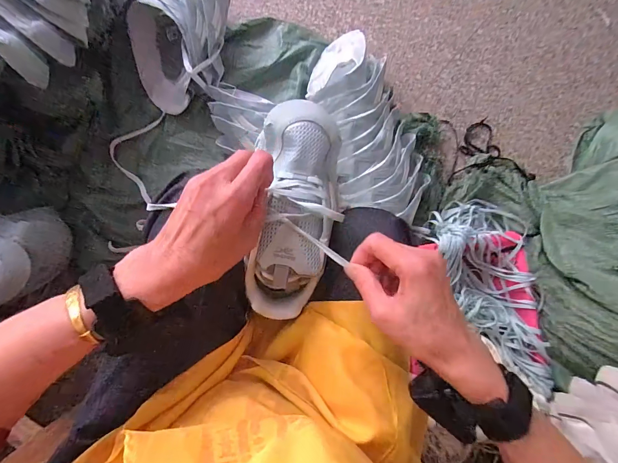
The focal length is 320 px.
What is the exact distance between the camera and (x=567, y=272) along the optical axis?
26.44 inches

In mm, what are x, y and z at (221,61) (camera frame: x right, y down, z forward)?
(-198, -386, 732)

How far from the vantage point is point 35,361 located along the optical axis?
217 millimetres

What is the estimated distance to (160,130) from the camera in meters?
0.741

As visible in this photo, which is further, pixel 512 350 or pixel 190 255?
pixel 512 350

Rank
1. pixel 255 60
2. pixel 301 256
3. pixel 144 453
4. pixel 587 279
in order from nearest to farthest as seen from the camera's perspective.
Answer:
pixel 144 453
pixel 301 256
pixel 587 279
pixel 255 60

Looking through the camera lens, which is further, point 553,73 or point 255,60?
point 553,73

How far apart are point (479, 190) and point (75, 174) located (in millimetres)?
910

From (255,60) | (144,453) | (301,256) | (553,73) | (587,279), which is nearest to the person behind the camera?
(144,453)

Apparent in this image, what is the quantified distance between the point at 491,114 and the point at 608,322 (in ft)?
1.774

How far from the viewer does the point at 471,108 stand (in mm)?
846

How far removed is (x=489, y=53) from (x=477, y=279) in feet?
2.023

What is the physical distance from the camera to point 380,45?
831mm

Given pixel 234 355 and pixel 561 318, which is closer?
pixel 234 355

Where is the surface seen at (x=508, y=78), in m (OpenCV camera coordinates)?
(0.536, -0.412, 0.869)

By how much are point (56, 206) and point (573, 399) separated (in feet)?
3.473

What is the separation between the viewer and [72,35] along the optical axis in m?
0.509

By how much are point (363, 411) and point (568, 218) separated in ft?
2.291

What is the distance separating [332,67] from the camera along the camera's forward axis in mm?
786

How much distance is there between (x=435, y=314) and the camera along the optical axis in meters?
0.259

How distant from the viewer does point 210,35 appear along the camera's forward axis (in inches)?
27.19

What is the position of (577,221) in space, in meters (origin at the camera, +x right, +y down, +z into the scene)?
(0.591, -0.022, 0.710)

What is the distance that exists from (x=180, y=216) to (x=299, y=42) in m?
0.687
